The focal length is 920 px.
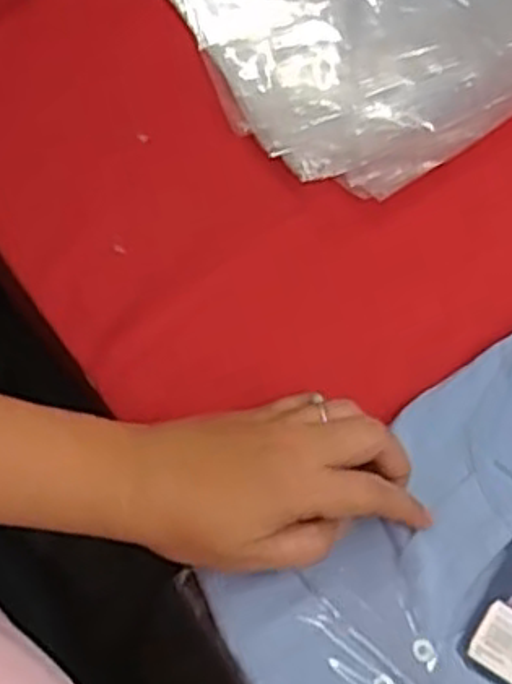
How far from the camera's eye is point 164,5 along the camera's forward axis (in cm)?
62.9

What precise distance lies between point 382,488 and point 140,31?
0.355 meters

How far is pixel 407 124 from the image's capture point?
581mm

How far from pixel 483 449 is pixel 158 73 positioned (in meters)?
0.325

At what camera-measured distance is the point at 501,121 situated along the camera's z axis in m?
0.582

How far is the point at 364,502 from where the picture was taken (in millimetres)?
480

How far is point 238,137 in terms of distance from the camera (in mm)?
587

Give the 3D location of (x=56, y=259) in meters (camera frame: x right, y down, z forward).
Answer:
(-0.129, -0.054, 0.594)

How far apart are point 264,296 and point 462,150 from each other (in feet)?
0.519

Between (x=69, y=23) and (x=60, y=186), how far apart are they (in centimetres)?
12.3

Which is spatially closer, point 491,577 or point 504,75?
point 491,577

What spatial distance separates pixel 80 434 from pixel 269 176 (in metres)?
0.211

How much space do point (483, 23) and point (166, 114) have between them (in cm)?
21.8

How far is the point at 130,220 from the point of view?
1.942ft

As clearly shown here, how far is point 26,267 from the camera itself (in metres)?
0.598

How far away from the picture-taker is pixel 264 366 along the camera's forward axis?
57.0 centimetres

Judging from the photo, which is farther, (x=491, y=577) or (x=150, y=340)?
(x=150, y=340)

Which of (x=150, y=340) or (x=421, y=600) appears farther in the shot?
(x=150, y=340)

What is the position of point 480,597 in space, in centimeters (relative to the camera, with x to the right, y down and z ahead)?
(11.7, 13.2, 48.8)

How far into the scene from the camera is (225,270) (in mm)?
573

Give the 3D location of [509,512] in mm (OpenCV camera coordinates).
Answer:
(139, 92, 506)
